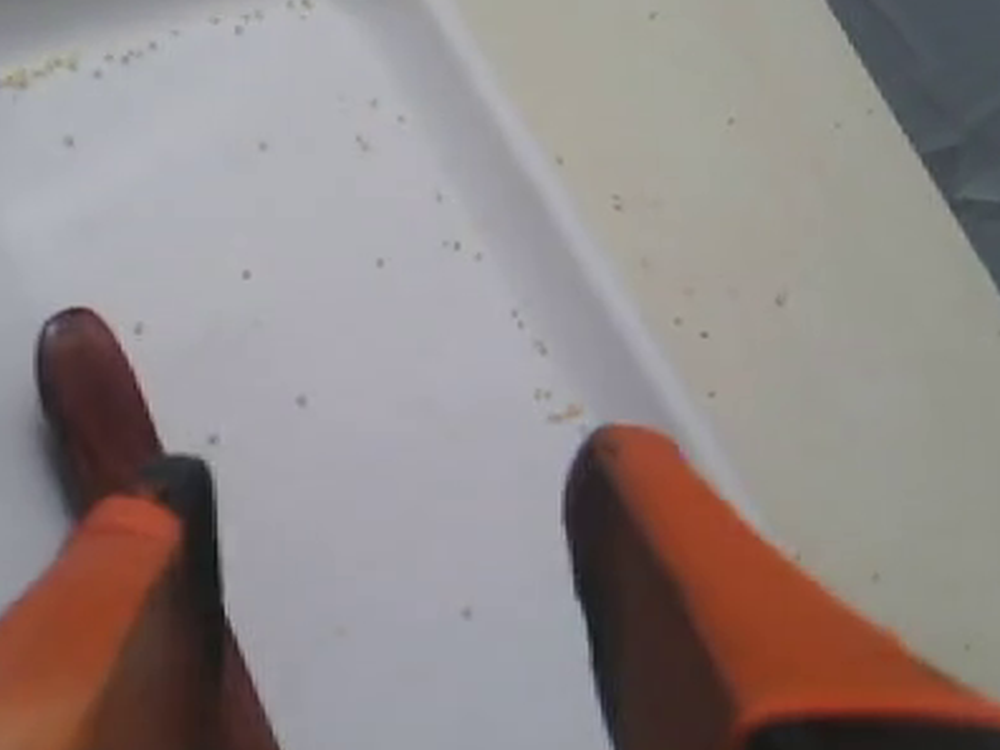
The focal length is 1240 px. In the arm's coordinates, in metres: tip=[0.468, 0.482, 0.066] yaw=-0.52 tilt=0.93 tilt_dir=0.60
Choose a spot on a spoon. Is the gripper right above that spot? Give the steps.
Spoon: pixel (97, 385)
Going straight down, the gripper lands at: (111, 640)
Offset right in the image ≈ -0.008 m
Offset up in the image ≈ 0.036 m
Image right, in the arm's axes = (cos(yaw), sin(yaw)) = (cos(-0.52), sin(-0.52)) = (0.868, -0.497)
Image up, in the arm's axes = (-sin(yaw), cos(yaw)) = (0.497, 0.868)
Move = offset right × image right + offset up × image up = -0.008 × (0.868, -0.497) + 0.036 × (0.497, 0.868) = (0.011, 0.035) m
New position = tip + move = (0.468, 0.482) + (0.011, 0.035) = (0.479, 0.517) m
Length of the move = √(0.011² + 0.035²) = 0.037 m
Lined up (within 0.02 m)? 0.037 ≥ 0.02, so no
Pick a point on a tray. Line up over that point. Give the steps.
Tray: pixel (344, 155)
Going straight down, the gripper lands at: (111, 640)
Offset right in the image ≈ 0.038 m
Offset up in the image ≈ 0.092 m
Image right, in the arm's axes = (cos(yaw), sin(yaw)) = (cos(-0.52), sin(-0.52)) = (0.868, -0.497)
Image up, in the arm's axes = (-sin(yaw), cos(yaw)) = (0.497, 0.868)
Move = offset right × image right + offset up × image up = 0.038 × (0.868, -0.497) + 0.092 × (0.497, 0.868) = (0.079, 0.061) m
New position = tip + move = (0.468, 0.482) + (0.079, 0.061) = (0.547, 0.543) m
Length of the move = √(0.079² + 0.061²) = 0.100 m
Lined up before the move (within 0.02 m)? 0.100 ≥ 0.02, so no
